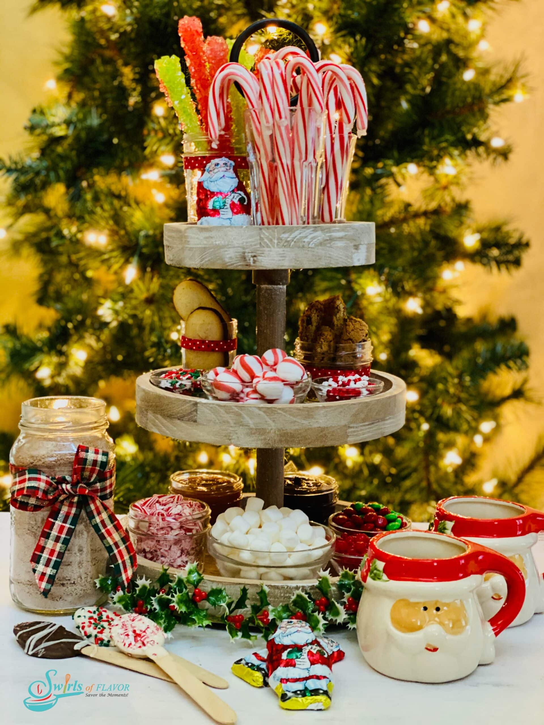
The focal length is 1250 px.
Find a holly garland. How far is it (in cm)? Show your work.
Pixel: (228, 610)
Opposite edges: (98, 588), (357, 607)
Size in pixels = sqrt((357 - 98)^2 + (607 - 588)^2) = 260 px
Physical size: about 20.2 cm
Distance = focal length * physical size / size in pixels = 1250 * 20.2 / 260 = 97.1 cm
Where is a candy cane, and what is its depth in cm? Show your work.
Pixel: (304, 135)
Opposite edges: (298, 223), (305, 56)
Size in pixels = sqrt((305 - 298)^2 + (223 - 56)^2) = 167 px
Physical size: about 13.5 cm
Distance = focal length * physical size / size in pixels = 1250 * 13.5 / 167 = 101.0 cm
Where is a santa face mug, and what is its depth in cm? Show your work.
Pixel: (431, 606)
Opposite edges: (358, 639), (516, 567)
Size in pixels = sqrt((516 - 358)^2 + (639 - 567)^2) = 174 px
Physical size: about 12.5 cm
Distance = focal length * physical size / size in pixels = 1250 * 12.5 / 174 = 89.8 cm
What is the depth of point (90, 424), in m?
1.01
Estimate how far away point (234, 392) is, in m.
1.00
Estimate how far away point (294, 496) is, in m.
1.14
